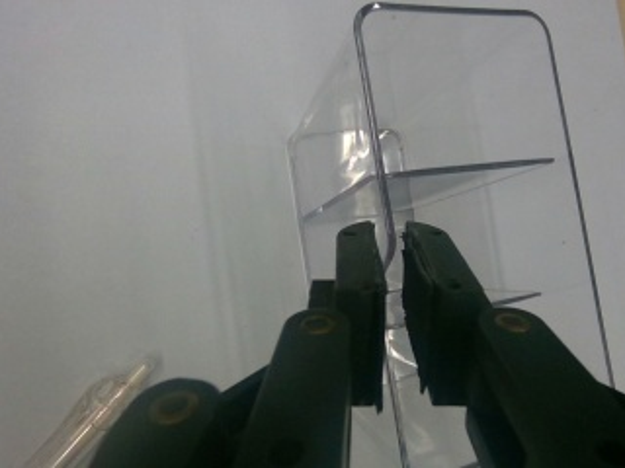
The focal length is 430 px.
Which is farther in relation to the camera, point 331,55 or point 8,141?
point 331,55

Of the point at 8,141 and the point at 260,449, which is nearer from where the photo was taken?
the point at 260,449

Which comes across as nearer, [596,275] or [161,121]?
[161,121]

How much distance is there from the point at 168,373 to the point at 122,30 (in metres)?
0.15

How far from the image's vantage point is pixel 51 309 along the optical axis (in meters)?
0.17

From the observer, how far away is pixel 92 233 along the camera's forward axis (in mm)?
181

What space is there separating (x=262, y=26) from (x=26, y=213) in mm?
130

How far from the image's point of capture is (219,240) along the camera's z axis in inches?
7.53

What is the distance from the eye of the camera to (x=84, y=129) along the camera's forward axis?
7.23 inches

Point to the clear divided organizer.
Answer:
(465,195)

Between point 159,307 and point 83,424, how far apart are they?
0.169ft

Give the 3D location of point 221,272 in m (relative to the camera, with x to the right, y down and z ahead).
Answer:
(-0.039, 0.017, 0.190)

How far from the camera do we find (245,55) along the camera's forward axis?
20.2 centimetres

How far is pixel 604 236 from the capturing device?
9.55 inches

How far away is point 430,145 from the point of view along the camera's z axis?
0.708ft

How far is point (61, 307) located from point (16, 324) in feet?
0.05

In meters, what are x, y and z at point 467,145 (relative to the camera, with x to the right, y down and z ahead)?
(0.082, -0.047, 0.218)

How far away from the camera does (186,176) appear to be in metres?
0.19
